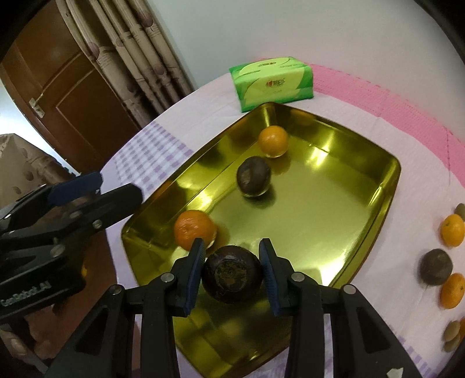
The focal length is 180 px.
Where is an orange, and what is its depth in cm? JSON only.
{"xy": [192, 223], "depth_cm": 15.6}
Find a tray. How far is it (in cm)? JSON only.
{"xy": [322, 213], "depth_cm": 15.7}
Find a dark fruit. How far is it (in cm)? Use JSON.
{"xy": [231, 272], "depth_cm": 9.4}
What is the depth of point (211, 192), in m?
0.209
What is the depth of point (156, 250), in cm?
19.2
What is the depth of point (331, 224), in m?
0.148
